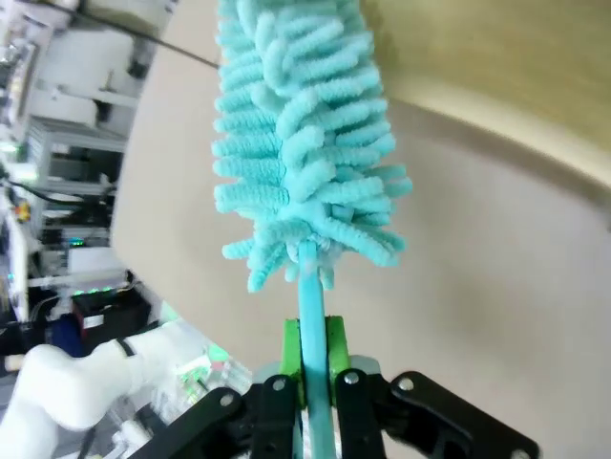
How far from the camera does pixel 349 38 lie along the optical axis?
113mm

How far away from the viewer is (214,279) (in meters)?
0.524

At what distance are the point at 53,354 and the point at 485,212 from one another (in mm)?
708

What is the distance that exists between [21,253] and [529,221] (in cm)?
224.1

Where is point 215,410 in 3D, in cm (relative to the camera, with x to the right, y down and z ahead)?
(-2.6, 5.0, 8.8)

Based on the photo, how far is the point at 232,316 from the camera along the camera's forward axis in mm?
507

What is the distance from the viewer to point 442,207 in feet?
1.137

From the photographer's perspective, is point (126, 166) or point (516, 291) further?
point (126, 166)

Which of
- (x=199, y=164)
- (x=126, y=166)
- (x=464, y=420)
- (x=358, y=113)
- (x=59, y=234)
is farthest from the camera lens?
(x=59, y=234)

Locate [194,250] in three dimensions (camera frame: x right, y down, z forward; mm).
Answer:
(-183, 23, 545)

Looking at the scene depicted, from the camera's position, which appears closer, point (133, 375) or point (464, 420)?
point (464, 420)

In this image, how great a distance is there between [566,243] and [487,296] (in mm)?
103

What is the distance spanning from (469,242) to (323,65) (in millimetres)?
285

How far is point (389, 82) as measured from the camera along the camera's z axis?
0.209 metres

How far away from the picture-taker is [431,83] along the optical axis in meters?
0.195

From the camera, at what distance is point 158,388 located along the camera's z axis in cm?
67.0

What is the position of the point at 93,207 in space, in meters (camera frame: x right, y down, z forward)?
(-1.335, -0.180, 1.874)

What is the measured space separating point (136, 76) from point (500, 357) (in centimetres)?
280.4

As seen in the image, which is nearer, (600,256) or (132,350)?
(600,256)

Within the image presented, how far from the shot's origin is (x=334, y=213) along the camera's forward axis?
0.112 m

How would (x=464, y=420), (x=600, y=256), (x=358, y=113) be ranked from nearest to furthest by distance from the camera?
(x=464, y=420) < (x=358, y=113) < (x=600, y=256)

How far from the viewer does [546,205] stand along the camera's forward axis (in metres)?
0.288

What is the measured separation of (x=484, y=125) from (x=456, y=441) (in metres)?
0.174
